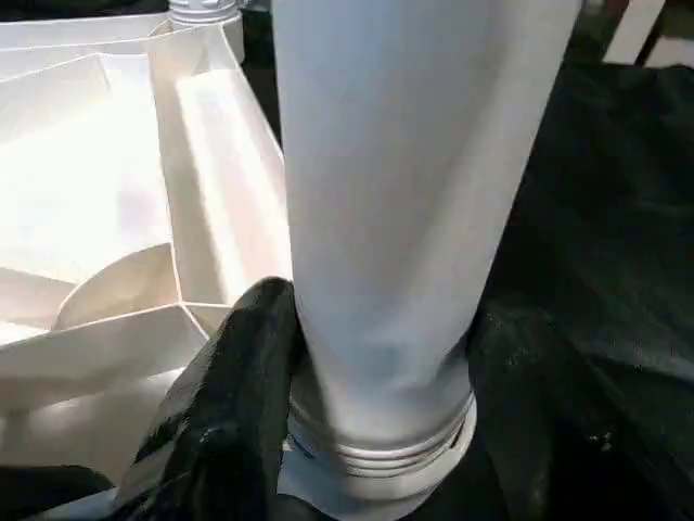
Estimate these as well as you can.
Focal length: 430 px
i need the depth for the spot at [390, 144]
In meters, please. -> 0.05 meters
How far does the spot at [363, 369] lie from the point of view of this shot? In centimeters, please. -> 8 centimeters
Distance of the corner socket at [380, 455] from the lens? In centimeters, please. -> 9 centimeters
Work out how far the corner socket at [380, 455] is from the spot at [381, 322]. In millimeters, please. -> 39 millimeters
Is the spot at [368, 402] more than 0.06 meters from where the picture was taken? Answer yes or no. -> yes
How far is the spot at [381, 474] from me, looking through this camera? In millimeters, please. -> 94 millimeters
